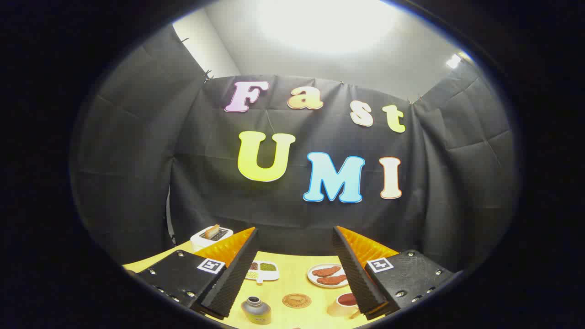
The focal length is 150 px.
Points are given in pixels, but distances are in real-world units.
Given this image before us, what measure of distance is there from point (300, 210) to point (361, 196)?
13.13 inches

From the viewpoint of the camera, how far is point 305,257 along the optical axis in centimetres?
62.9

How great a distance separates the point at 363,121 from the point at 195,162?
1.059m

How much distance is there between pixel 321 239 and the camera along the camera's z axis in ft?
2.256

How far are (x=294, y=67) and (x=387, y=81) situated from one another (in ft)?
4.173

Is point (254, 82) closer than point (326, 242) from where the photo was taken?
No

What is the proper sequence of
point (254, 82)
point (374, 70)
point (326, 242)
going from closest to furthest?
point (326, 242), point (254, 82), point (374, 70)

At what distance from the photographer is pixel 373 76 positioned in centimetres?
136.8

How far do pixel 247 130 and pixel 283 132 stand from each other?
0.668ft

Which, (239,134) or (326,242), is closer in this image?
(326,242)

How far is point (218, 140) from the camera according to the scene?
0.754m

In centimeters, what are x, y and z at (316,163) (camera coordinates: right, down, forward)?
(9.9, -3.8, 75.4)

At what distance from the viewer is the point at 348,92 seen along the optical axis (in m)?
0.890

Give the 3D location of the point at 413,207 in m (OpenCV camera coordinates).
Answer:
(0.768, 0.282, 0.737)

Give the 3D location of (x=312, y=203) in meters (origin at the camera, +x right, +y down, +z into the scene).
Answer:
(0.079, 0.188, 0.720)

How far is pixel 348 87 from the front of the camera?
0.904m

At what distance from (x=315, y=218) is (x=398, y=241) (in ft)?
2.052

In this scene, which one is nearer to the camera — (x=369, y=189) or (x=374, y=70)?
(x=369, y=189)

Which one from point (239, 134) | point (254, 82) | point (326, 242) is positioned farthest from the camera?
point (254, 82)

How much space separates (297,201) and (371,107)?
34.29 inches

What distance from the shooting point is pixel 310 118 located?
32.21 inches

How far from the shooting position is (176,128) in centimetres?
69.3

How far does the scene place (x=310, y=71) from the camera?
1579 millimetres
